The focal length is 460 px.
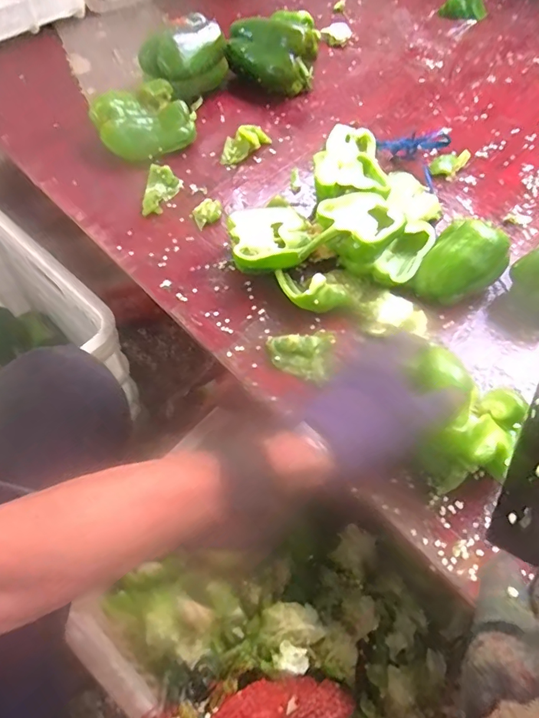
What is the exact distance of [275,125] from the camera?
2.169 ft

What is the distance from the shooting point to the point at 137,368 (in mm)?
871

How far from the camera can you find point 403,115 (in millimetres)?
674

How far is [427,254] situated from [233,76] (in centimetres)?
43.7

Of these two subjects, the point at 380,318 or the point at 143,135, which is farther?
the point at 143,135

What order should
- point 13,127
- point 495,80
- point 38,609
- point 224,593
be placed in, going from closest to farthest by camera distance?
point 38,609 < point 224,593 < point 13,127 < point 495,80

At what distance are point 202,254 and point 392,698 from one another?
0.49 metres

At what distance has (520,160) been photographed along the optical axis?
607mm

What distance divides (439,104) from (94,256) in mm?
768

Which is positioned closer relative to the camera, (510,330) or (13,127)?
(510,330)

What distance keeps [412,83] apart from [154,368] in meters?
0.65

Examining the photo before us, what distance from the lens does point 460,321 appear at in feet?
1.53

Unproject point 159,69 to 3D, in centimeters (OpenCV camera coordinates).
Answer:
(-14.9, -39.3, 62.4)

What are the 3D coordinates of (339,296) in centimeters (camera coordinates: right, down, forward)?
(7.0, -6.2, 45.5)

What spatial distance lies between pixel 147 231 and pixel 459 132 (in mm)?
452

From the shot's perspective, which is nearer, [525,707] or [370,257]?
[525,707]

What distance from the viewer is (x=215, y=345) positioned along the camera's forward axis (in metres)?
0.45

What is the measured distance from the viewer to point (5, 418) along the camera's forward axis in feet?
1.07

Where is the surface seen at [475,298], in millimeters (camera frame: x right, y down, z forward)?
(220, -65, 492)

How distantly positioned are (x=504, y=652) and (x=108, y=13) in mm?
1056

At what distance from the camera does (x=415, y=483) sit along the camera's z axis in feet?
1.21

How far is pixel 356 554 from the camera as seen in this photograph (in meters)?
0.50

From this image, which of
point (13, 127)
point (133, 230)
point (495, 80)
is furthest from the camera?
point (495, 80)
